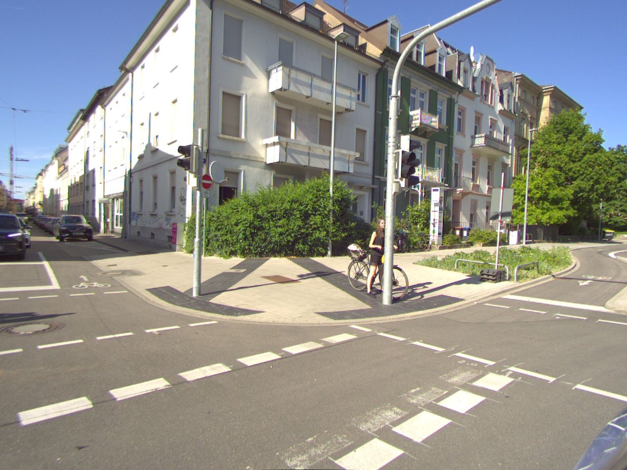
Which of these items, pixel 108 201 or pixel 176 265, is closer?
pixel 176 265

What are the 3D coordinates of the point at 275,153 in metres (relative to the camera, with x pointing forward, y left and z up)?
(19.09, 1.89, 3.85)

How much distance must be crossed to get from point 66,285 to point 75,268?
327cm

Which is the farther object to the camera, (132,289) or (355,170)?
(355,170)

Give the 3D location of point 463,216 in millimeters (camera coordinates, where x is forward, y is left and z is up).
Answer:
(33562, -12870, 1558)

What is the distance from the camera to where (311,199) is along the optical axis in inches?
609

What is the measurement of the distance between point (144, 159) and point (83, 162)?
1048 inches

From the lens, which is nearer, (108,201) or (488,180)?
(108,201)

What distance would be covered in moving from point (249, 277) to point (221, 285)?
3.97ft

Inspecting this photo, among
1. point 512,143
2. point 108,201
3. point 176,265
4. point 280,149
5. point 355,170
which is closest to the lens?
point 176,265

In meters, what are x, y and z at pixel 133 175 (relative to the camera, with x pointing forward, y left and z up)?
(25.91, 12.09, 3.85)

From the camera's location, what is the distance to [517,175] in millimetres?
40349

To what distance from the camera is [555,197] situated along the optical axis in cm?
3516

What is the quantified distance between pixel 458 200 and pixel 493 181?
6.55 meters

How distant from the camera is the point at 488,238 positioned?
26.4 m

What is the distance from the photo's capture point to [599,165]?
3479 cm

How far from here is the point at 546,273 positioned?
12550mm

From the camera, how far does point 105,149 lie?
34.0 m

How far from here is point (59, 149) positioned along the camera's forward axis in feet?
247

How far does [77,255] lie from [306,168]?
11743 mm

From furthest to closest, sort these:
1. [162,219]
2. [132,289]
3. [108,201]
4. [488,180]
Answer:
[488,180] → [108,201] → [162,219] → [132,289]

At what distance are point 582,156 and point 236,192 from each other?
115 ft

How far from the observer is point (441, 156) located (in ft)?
103
